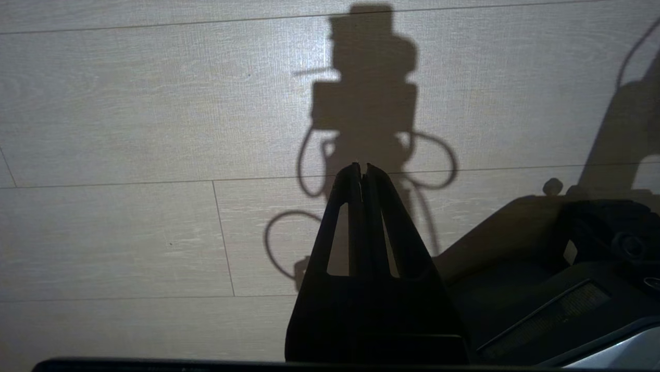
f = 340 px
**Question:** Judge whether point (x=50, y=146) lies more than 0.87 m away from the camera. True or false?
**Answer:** false

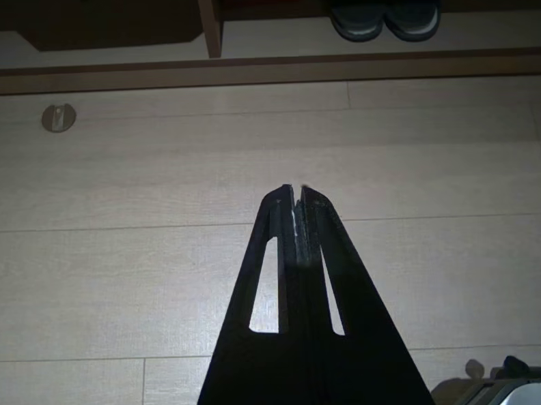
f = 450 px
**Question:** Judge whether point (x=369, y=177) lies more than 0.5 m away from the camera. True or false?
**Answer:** true

